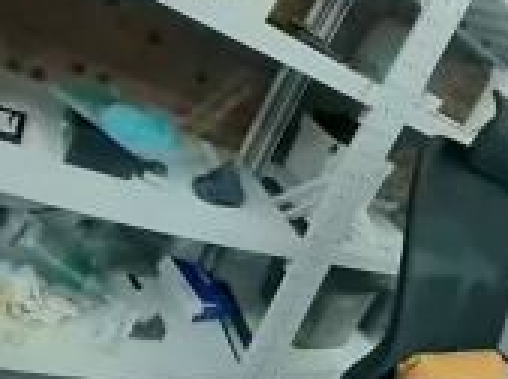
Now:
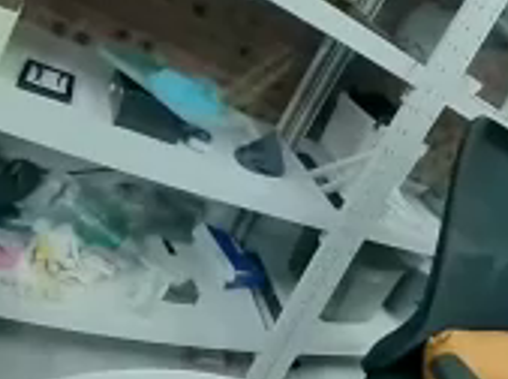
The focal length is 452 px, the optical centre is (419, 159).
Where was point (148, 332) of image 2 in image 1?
[116, 370]
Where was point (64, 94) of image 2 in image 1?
[15, 135]
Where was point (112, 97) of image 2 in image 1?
[63, 136]
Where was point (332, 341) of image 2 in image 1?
[306, 368]
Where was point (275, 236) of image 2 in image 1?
[244, 263]
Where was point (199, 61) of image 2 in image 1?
[157, 91]
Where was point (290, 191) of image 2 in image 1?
[251, 220]
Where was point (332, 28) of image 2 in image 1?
[281, 54]
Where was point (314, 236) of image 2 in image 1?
[278, 264]
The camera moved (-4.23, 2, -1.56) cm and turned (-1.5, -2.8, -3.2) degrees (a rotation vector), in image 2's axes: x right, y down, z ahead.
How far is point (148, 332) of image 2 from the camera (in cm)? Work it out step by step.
Match in image 1: (116, 370)
Lens distortion: too large to triangulate
Depth by eye ≈ 91.8 cm
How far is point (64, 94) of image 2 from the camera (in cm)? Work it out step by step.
Match in image 1: (15, 135)
Lens distortion: too large to triangulate
Depth by eye ≈ 74.0 cm
